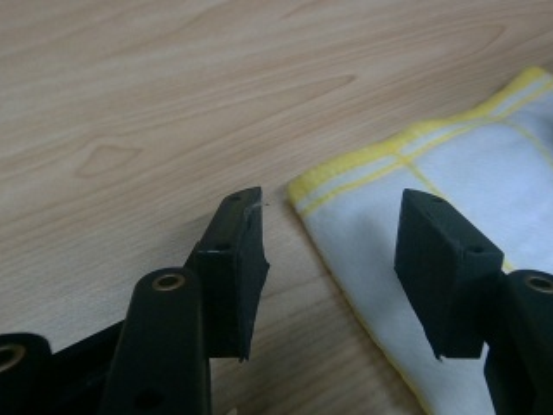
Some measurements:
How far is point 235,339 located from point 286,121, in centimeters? Straight line: 9.1 centimetres.
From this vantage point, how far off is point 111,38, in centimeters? I'd say 15.9 centimetres.
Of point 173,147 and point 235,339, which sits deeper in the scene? point 173,147
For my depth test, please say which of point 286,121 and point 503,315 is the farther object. My answer is point 286,121.
